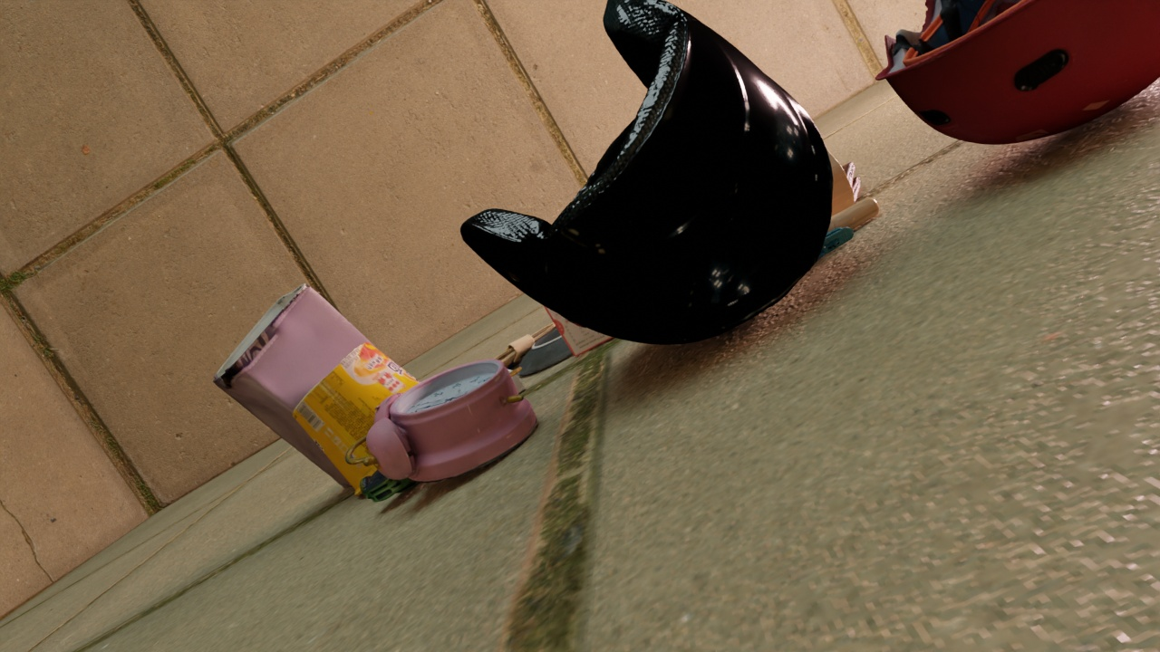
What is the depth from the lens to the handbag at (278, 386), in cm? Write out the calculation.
Opposite edges: (214, 377), (350, 487)
True span parallel to the image plane ~ 20.2 cm
Span in pixels = sqrt((350 - 214)**2 + (487 - 377)**2) = 175 px
Focal length ~ 830 px
Distance from the camera = focal length * true span / span in pixels = 830 * 20.2 / 175 = 95.8 cm
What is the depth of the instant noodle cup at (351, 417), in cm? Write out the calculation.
Opposite edges: (325, 376), (410, 484)
True span parallel to the image plane ~ 14.4 cm
Span in pixels = sqrt((410 - 325)**2 + (484 - 376)**2) = 137 px
Distance from the camera = focal length * true span / span in pixels = 830 * 14.4 / 137 = 87.2 cm
